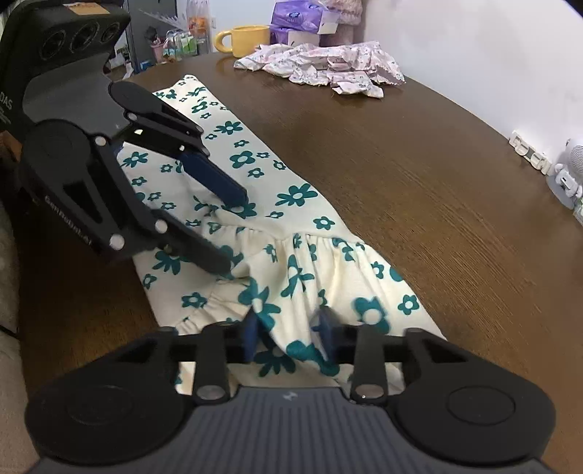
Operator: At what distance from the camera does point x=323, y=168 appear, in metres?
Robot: approx. 0.276m
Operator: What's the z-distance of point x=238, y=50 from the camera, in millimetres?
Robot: approx. 530mm
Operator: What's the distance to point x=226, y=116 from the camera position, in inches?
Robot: approx. 12.4in
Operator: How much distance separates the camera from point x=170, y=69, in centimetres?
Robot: approx. 51.6cm
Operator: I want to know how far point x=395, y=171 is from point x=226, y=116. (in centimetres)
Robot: approx. 21.9cm
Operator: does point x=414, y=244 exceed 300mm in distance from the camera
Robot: no
